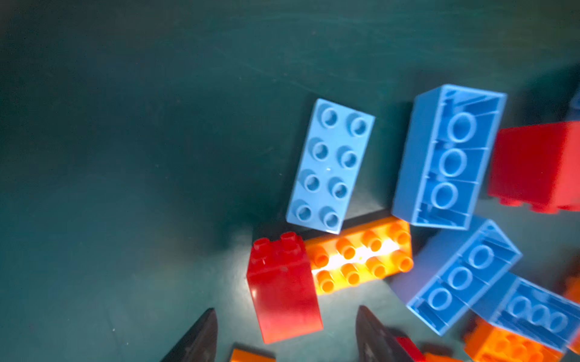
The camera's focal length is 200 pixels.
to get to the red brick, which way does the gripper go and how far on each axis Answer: I can touch the red brick with my fingertips by moving 0.2 centimetres to the left, 0.4 centimetres up and 0.5 centimetres forward.
